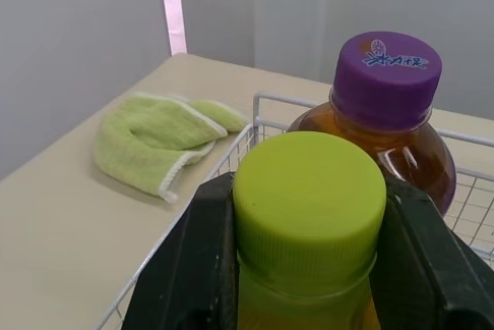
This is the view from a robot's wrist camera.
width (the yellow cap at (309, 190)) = 3 cm
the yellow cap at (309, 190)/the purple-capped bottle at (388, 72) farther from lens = The purple-capped bottle
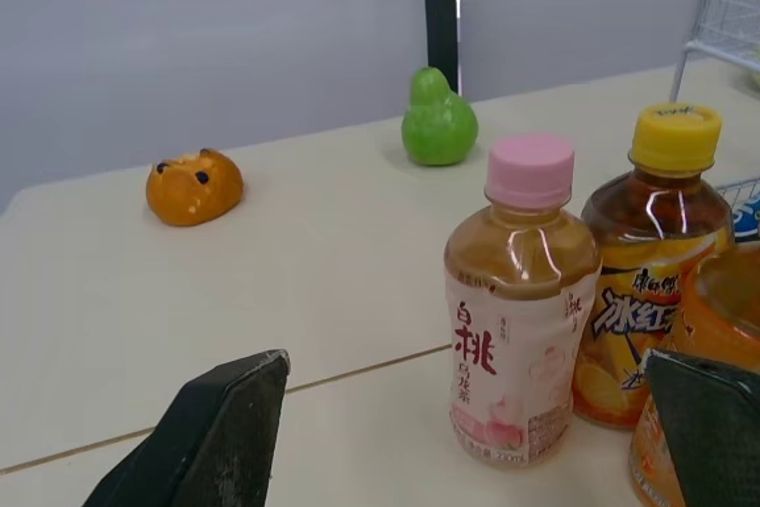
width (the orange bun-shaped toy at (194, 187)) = 8 cm
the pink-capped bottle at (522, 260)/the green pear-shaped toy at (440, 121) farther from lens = The green pear-shaped toy
